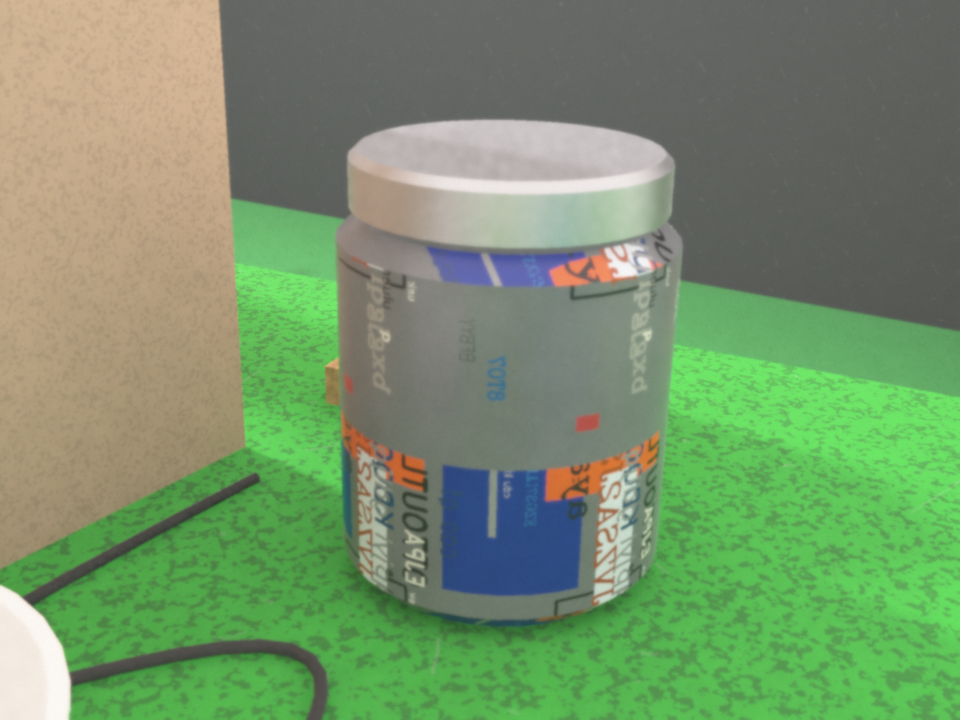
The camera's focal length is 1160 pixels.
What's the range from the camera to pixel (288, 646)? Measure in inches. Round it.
10in
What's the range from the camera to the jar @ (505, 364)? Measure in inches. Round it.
9in
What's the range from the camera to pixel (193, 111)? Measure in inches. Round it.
12in
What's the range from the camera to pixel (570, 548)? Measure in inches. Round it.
10in
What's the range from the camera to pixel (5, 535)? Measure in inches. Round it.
11in
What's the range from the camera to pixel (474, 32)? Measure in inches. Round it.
141in
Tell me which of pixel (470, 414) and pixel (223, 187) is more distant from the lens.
Pixel (223, 187)
